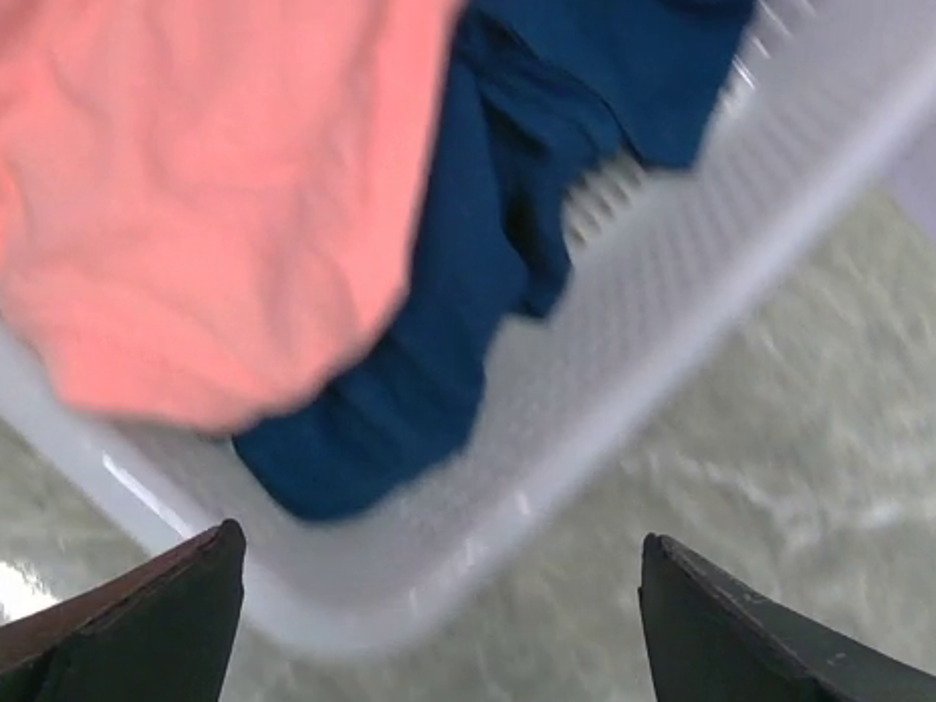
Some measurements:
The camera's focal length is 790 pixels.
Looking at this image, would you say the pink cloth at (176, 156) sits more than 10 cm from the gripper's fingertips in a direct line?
yes
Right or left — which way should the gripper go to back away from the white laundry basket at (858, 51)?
left
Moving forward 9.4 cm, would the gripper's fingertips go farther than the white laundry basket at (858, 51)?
no
